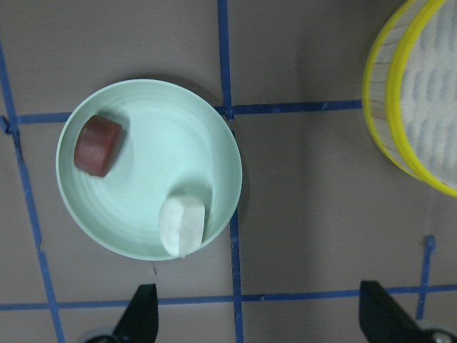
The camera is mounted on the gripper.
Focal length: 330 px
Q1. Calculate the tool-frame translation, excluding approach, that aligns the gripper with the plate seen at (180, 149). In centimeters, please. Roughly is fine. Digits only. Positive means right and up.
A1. (-7, 6)

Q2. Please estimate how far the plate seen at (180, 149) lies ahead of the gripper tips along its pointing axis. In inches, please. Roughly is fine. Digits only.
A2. 9

